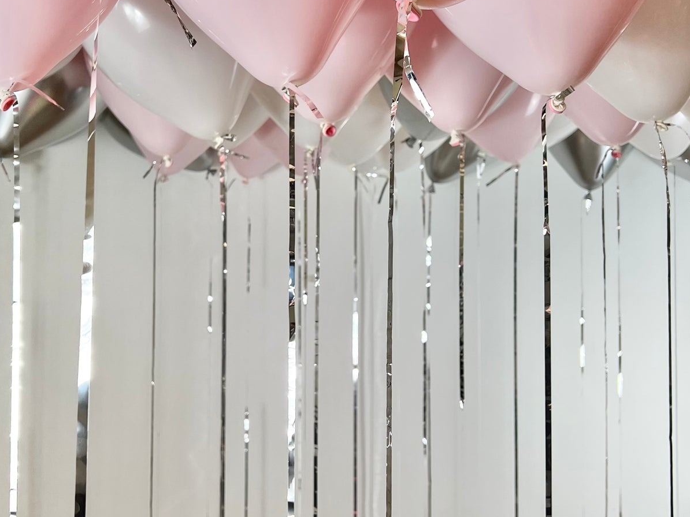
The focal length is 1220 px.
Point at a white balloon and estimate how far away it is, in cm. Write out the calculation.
Pixel: (172, 66)
Edges: (110, 14), (252, 129)
Apparent size = sqrt((252 - 110)**2 + (129 - 14)**2) = 183 px
Actual size ~ 23.8 cm
Distance = focal length * actual size / apparent size = 1220 * 23.8 / 183 = 158.7 cm
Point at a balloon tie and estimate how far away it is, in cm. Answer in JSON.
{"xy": [403, 20], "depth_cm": 108.2}
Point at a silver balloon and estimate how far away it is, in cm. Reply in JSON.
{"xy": [37, 110], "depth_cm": 192.1}
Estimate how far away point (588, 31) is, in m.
1.224
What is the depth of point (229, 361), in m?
1.972
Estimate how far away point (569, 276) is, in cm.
180.4
